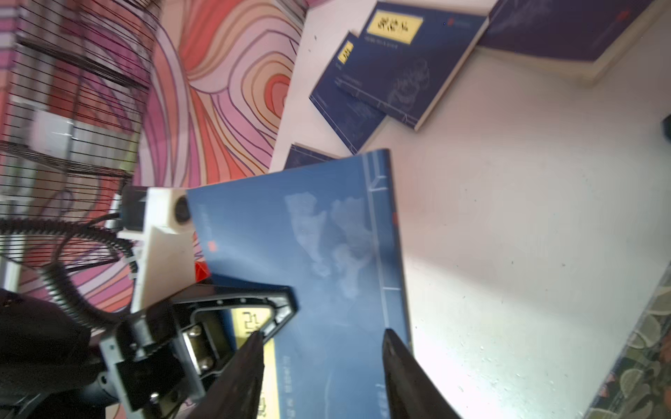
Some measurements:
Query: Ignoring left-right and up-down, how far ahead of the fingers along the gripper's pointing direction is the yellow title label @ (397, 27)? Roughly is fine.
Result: ~0.37 metres.
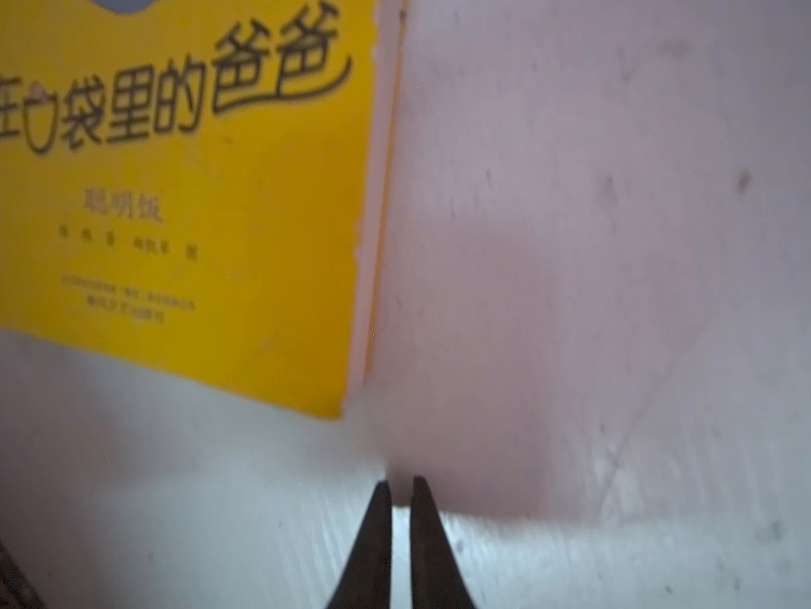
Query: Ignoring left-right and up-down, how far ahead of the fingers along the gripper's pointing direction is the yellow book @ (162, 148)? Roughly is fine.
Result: ~0.03 metres.
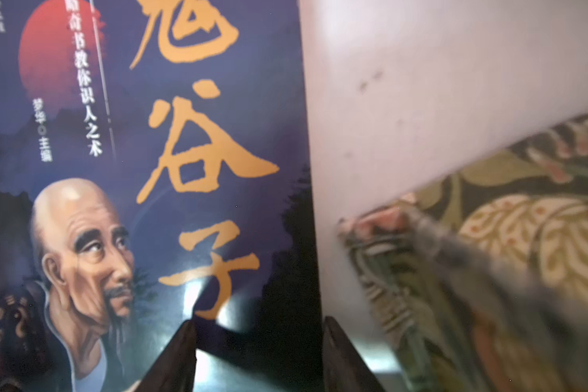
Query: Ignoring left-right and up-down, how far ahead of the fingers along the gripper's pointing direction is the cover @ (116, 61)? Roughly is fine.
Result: ~0.04 metres.
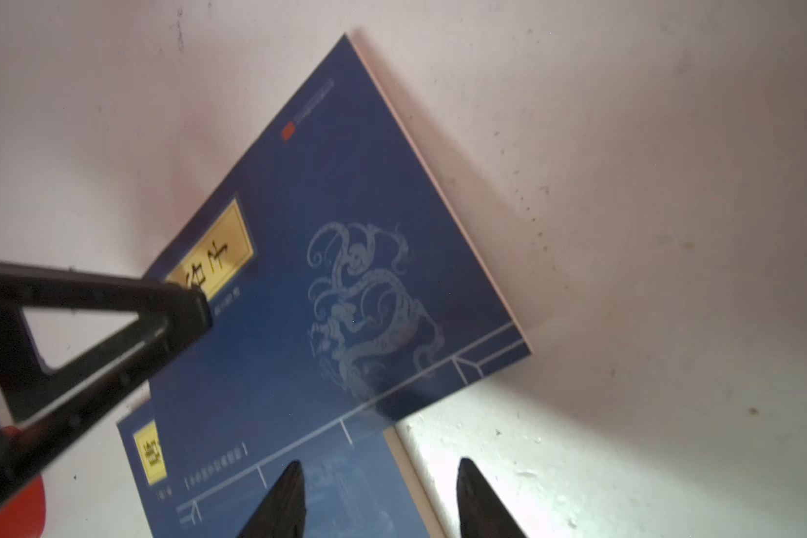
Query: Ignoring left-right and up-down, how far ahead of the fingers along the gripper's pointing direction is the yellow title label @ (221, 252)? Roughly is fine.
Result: ~0.10 metres.
